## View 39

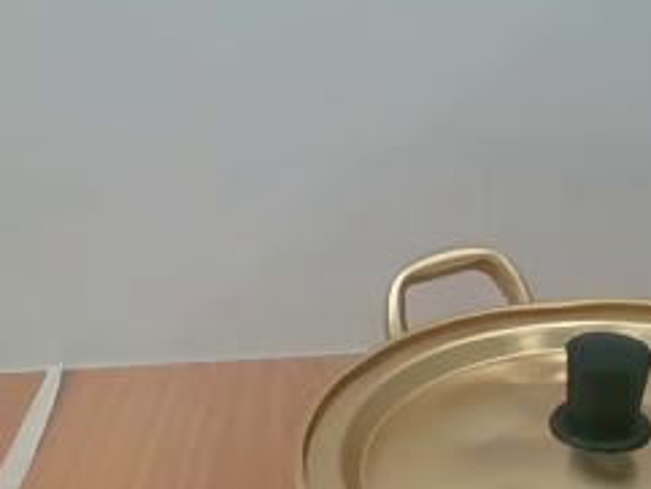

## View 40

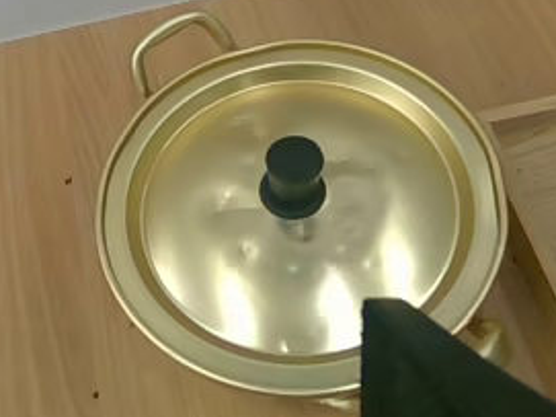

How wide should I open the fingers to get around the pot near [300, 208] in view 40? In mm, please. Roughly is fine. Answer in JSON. {"answer_mm": 169}
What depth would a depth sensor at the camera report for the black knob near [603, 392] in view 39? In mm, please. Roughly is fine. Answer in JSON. {"answer_mm": 273}
